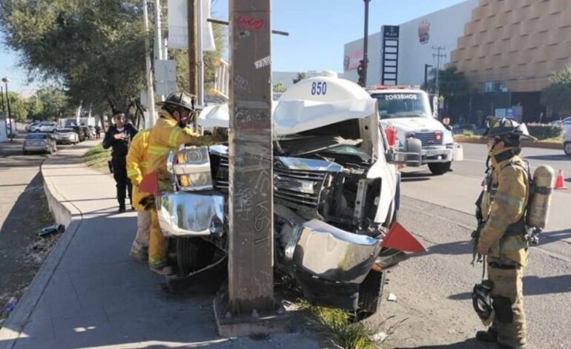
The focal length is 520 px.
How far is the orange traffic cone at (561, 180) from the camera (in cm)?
950.0
